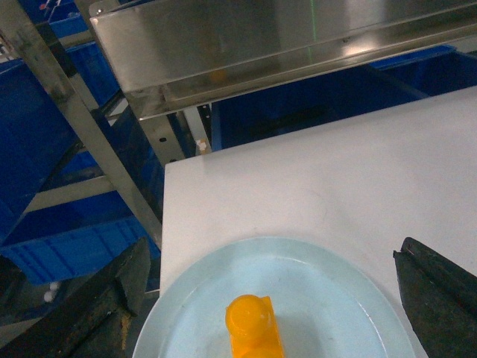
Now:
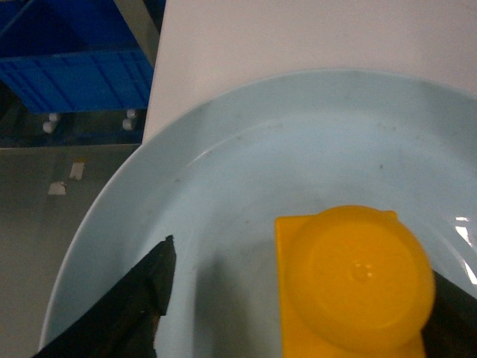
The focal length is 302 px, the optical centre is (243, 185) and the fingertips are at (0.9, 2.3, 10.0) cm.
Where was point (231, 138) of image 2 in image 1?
[207, 279]
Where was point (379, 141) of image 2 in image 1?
[277, 266]
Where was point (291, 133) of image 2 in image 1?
[235, 270]
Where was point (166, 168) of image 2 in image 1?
[177, 299]
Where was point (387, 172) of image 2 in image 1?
[283, 281]
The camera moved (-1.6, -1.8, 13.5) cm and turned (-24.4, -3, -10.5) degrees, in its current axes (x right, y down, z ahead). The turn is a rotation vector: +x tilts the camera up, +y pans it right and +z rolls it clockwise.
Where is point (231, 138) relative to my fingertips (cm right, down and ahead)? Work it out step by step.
In image 1: (207, 279)
Lens distortion: small, but the shift is too small to rely on once the turn is undone
Estimated depth ≈ 12.6 cm
Right of the camera = (x − centre x) × depth ÷ focal length = (231 − 243) × 12.6 ÷ 302 = -0.5 cm
Down from the camera = (y − centre y) × depth ÷ focal length = (138 − 185) × 12.6 ÷ 302 = -2.0 cm
Offset = (right, down, depth) − fingertips = (-0.5, -2.0, 12.6) − (0.9, 2.3, 10.0) = (-1.4, -4.3, 2.6) cm
Is that point where the fingertips would close? no
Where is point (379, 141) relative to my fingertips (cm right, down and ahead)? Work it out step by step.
In image 1: (277, 266)
Lens distortion: small
Corrected for the turn = (277, 266) rotated by (24.4, 3, 10.5) degrees = (289, 142)
Parallax in x = 289 − 379 = -90 px
Pixels from centre = 289 − 243 = 46 px
Depth = (focal length × move right − pixels from centre × move ahead) ÷ parallax = (302 × (-1.6) − 46 × 13.5) ÷ (-90) = (-483.2 − 621) ÷ (-90) = -1104.2 ÷ (-90) = 12.3 cm
Right of the camera = (x − centre x) × depth ÷ focal length = (379 − 243) × 12.3 ÷ 302 = 5.5 cm
Down from the camera = (y − centre y) × depth ÷ focal length = (141 − 185) × 12.3 ÷ 302 = -1.8 cm
Offset = (right, down, depth) − fingertips = (5.5, -1.8, 12.3) − (0.9, 2.3, 10.0) = (4.6, -4.1, 2.3) cm
Is that point where the fingertips would close? no
